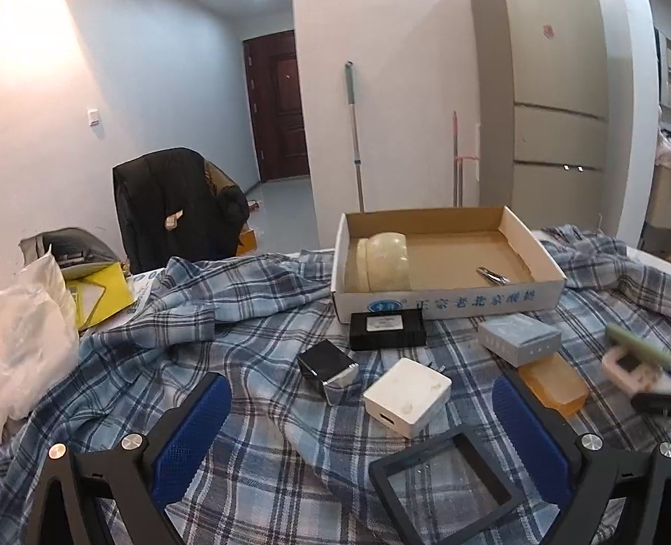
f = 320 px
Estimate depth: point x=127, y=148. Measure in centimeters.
About 169 centimeters.

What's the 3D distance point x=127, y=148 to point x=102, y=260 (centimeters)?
Straight line: 182 centimeters.

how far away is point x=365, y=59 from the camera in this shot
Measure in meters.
Point x=365, y=59 sits about 1.35 meters away.

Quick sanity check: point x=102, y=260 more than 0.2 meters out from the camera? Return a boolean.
true

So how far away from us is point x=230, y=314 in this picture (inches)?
Around 13 inches.

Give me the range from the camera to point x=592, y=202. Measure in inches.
Close to 43 inches.

